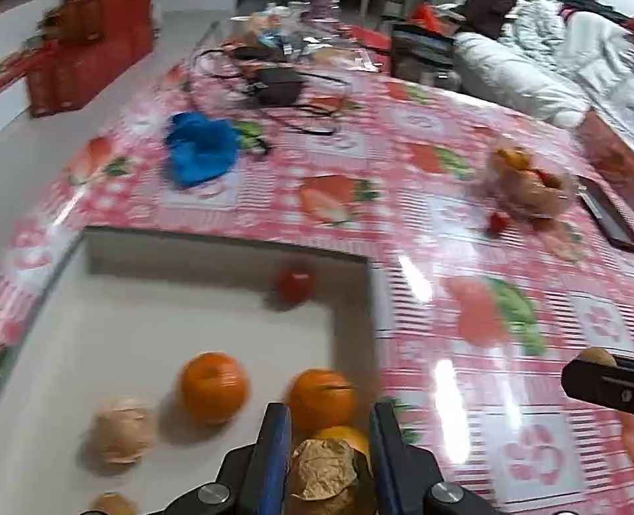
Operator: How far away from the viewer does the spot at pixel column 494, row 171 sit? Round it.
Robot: 42 cm.
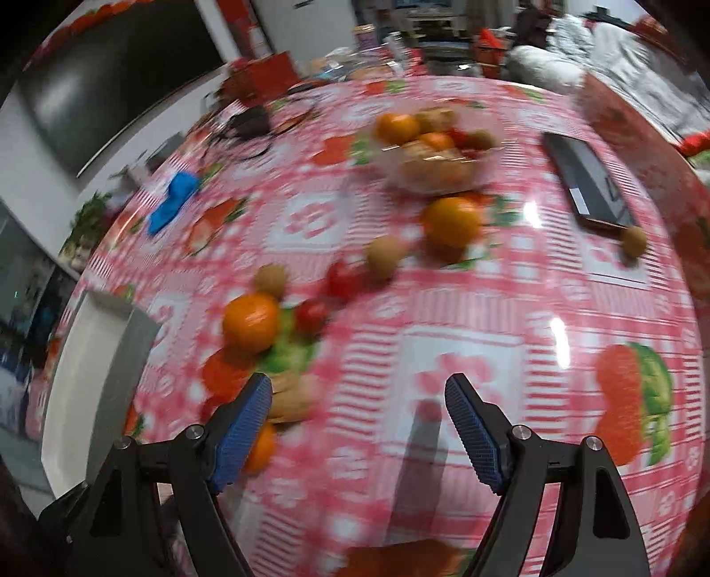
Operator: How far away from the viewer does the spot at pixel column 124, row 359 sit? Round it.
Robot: 17 cm.
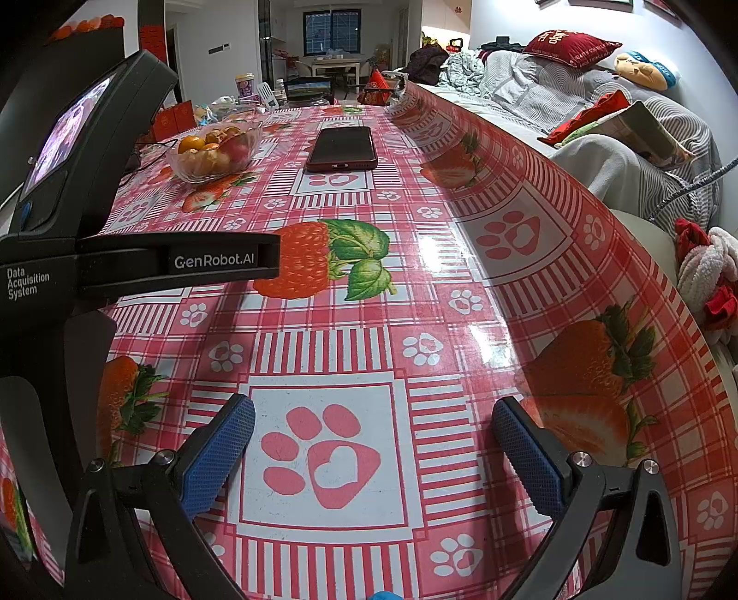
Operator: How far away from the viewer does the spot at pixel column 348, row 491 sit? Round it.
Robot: 9 cm.
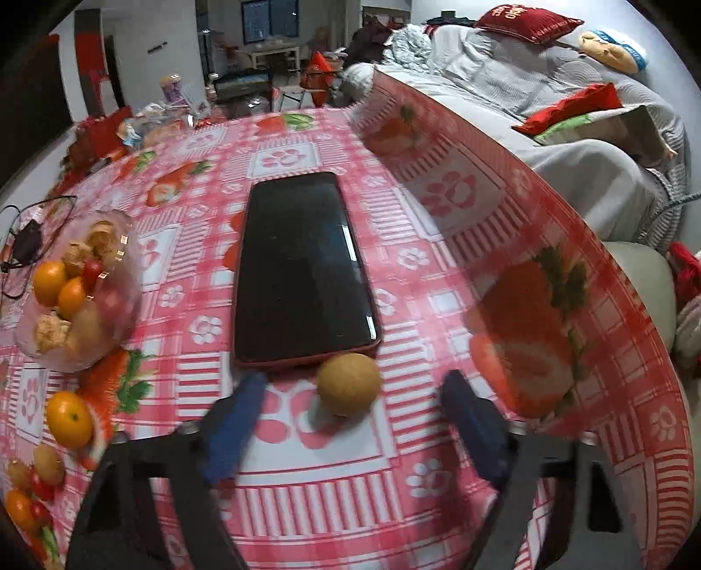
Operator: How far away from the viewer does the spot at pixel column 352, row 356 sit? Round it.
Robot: 11 cm.
